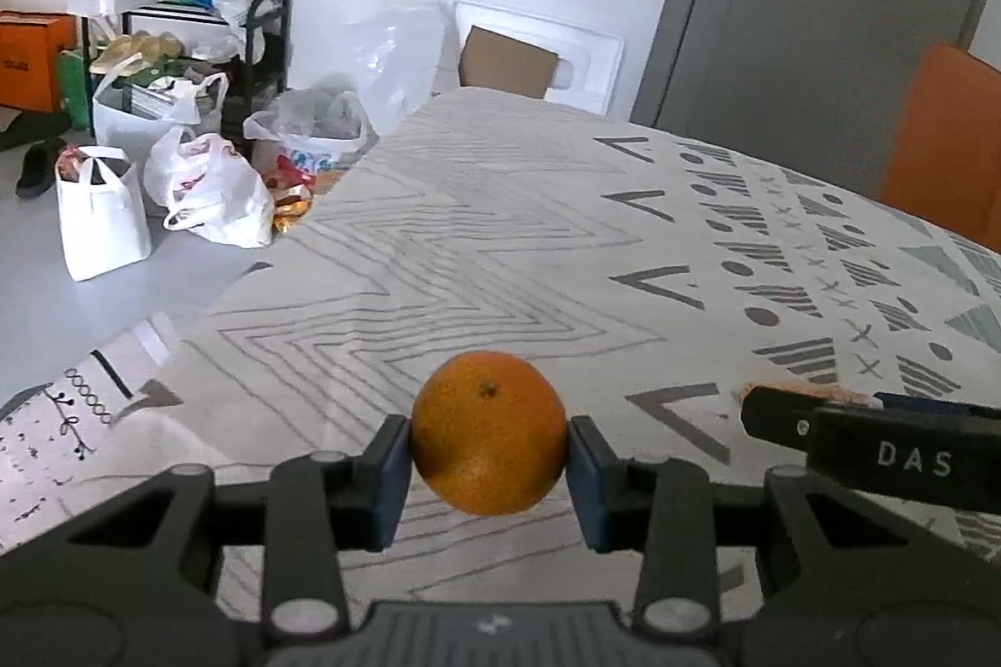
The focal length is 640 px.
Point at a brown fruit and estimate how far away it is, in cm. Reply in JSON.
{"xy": [486, 417], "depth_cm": 13.9}
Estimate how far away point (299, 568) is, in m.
0.068
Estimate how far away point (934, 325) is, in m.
0.331
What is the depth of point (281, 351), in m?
0.223
